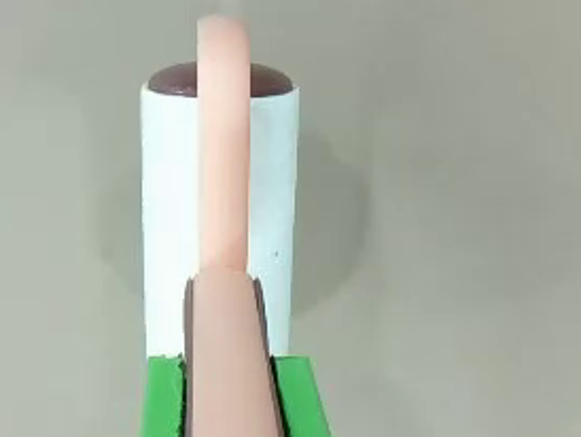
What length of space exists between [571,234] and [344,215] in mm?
86

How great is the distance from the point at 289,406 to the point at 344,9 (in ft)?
0.564

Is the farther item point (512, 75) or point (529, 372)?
point (529, 372)

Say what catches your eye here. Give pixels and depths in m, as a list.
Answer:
- roller (219,187): 0.164 m

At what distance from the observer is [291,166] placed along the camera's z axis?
0.614ft

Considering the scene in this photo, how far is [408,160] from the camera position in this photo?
0.907 ft

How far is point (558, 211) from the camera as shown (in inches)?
10.80

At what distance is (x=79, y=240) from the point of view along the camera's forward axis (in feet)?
0.987

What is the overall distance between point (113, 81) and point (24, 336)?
0.389 feet

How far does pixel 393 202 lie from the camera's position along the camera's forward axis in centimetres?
28.1

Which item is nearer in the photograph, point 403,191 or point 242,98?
point 242,98

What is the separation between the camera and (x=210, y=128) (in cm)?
16.3

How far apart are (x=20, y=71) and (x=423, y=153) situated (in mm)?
158

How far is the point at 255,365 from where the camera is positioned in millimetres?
135

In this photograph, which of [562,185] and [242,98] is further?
[562,185]

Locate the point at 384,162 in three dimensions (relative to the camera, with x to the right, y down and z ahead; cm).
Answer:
(3.4, -2.0, 27.8)

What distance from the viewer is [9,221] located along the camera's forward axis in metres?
0.303

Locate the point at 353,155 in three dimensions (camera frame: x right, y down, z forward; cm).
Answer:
(2.3, -2.3, 27.9)
